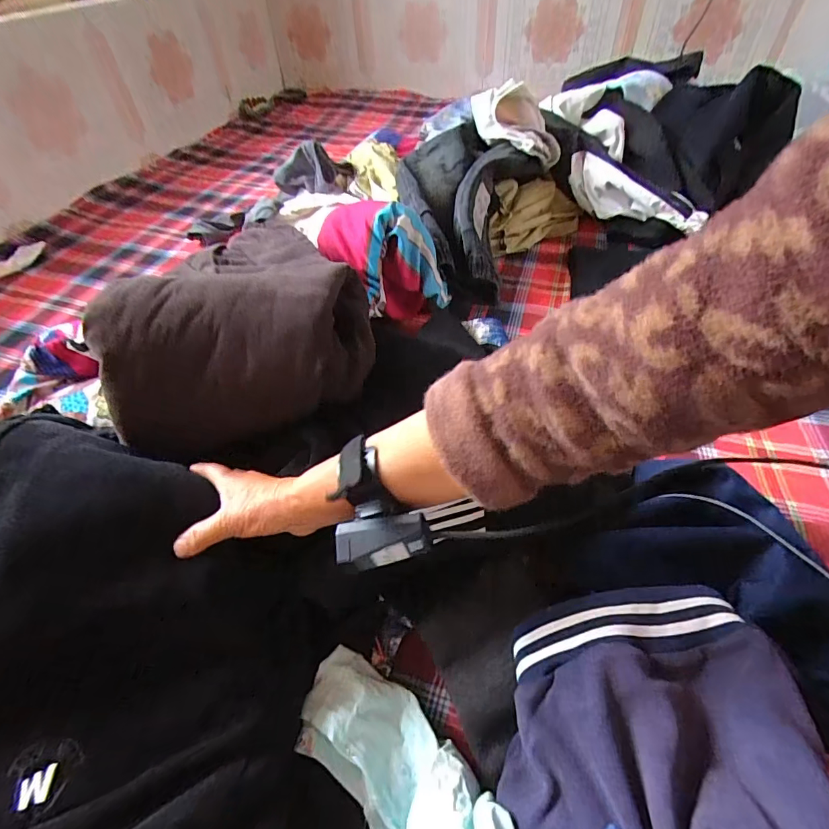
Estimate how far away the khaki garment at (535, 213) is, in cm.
101.2
